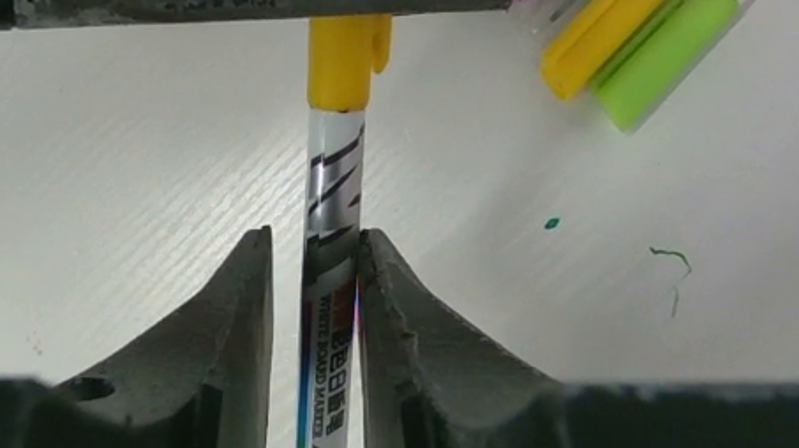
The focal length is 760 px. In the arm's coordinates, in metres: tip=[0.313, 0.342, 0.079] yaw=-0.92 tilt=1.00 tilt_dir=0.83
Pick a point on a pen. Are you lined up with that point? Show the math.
Pen: at (334, 173)
Where the gripper would land if lowered straight down: (314, 243)
Offset right in the picture ≈ 0.008 m
Offset up in the picture ≈ 0.013 m
Picture right, in the arm's axes = (cos(yaw), sin(yaw)) = (cos(-0.92), sin(-0.92)) = (0.606, -0.796)
Picture up, in the arm's axes = (-sin(yaw), cos(yaw)) = (0.796, 0.606)
Move = offset right × picture right + offset up × picture up = 0.008 × (0.606, -0.796) + 0.013 × (0.796, 0.606) = (0.015, 0.002) m
Goal = tip + move = (0.313, 0.342) + (0.015, 0.002) = (0.328, 0.344) m
Distance to move = √(0.015² + 0.002²) = 0.015 m
Lined up (within 0.02 m)? 0.015 < 0.02, so yes
